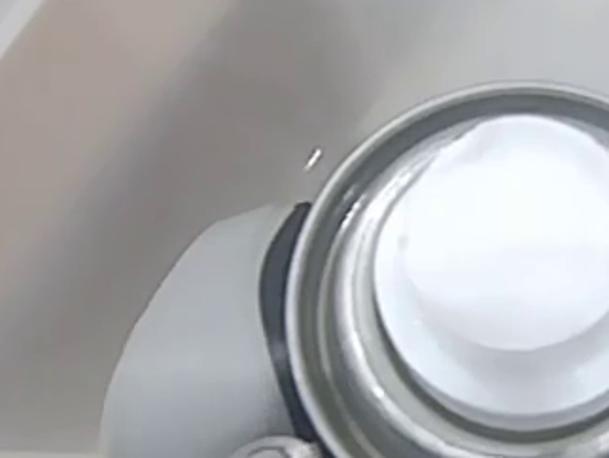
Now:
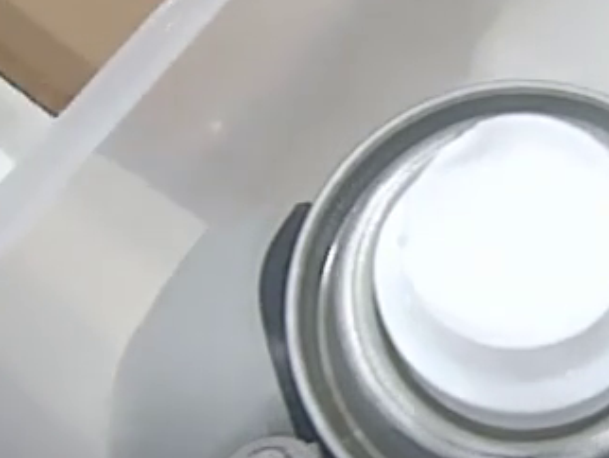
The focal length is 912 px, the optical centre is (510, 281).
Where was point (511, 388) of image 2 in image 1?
moved
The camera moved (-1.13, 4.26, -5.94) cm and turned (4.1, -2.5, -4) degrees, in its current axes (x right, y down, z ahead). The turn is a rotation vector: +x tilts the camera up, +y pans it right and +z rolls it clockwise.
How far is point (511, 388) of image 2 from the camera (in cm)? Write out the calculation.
In image 1: it moved, so can't triangulate
Depth: about 8.8 cm
